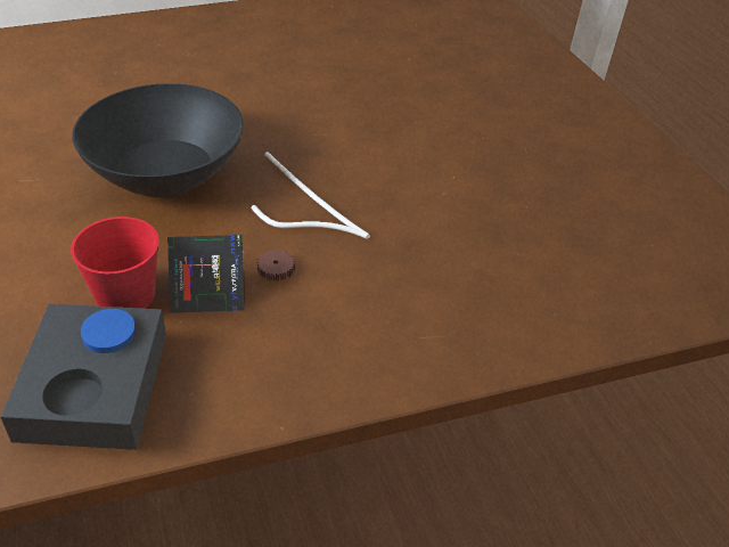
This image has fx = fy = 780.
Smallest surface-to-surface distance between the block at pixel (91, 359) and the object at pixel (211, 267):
3 cm
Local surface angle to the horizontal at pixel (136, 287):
80°
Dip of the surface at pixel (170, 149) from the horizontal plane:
0°
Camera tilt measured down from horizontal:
43°
